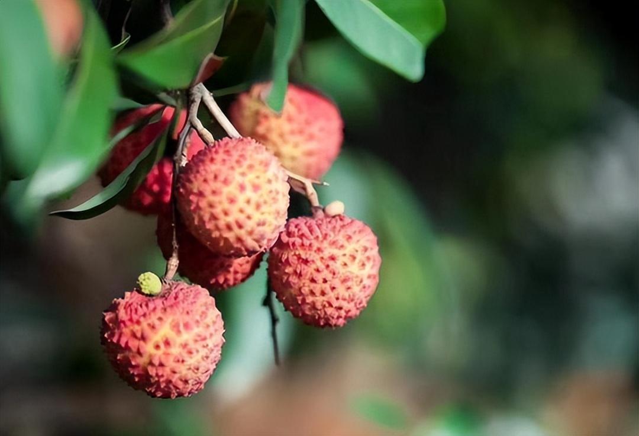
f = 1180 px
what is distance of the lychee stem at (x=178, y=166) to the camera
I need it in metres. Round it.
Roughly 0.31 metres from the viewpoint.

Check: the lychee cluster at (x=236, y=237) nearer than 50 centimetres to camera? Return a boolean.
True

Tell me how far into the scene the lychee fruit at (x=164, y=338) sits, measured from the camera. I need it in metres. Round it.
Maybe 0.31 metres.

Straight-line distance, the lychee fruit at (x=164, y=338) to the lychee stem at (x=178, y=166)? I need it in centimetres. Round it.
About 5 centimetres, straight-line.

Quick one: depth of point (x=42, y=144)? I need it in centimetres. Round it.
About 26 centimetres from the camera.

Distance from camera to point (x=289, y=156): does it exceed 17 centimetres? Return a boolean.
True

